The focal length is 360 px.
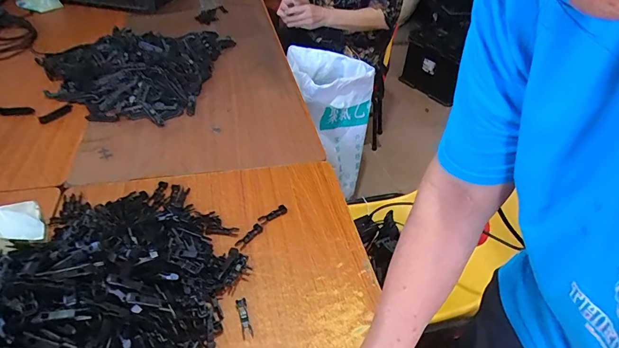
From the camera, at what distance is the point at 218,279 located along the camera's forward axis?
512 mm

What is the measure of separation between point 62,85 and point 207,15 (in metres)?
0.64

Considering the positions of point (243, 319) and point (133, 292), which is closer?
point (133, 292)

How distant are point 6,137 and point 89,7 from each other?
30.78 inches

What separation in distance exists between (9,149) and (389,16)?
1141 mm

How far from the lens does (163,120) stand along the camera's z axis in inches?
32.01

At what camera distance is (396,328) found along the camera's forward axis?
0.36 m

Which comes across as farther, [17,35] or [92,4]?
[92,4]

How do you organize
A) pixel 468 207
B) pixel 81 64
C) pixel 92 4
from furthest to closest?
pixel 92 4 → pixel 81 64 → pixel 468 207

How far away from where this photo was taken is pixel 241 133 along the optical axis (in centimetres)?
80.4

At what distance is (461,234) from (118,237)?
43.8 centimetres

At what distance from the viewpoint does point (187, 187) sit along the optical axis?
666 millimetres

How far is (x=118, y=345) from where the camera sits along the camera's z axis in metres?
0.42

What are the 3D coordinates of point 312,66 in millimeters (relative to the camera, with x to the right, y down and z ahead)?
(9, -380, 1274)

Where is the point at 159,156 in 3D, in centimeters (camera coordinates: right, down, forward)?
(-29.6, -3.5, 71.2)

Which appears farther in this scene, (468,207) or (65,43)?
(65,43)

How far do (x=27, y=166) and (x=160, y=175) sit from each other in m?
0.23

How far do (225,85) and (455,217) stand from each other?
772mm

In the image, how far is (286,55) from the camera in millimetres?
1264

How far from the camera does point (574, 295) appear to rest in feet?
0.88

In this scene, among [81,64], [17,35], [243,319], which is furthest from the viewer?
[17,35]

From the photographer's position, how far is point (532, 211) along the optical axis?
0.30 m

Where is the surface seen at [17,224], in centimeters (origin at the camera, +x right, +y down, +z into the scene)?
(-38.9, 6.8, 47.9)
